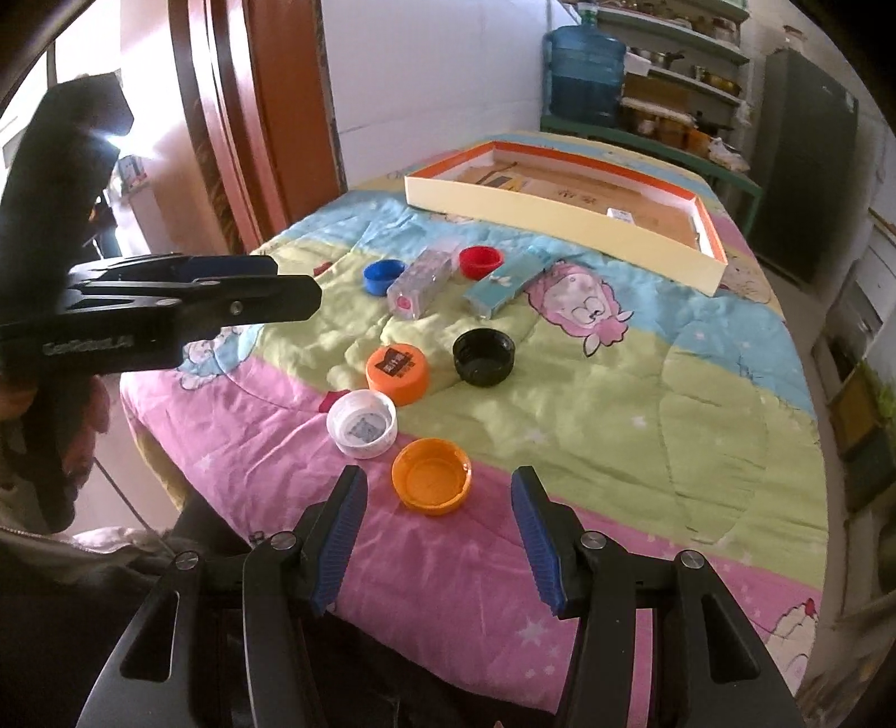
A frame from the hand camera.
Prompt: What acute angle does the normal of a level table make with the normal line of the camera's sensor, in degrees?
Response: 42

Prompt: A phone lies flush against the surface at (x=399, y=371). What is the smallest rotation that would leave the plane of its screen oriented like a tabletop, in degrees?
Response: 2

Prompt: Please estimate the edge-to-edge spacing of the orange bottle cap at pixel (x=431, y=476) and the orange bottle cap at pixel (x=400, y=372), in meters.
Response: 0.026

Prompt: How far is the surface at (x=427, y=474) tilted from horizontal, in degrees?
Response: 4

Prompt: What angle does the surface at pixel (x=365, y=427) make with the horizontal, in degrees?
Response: 21

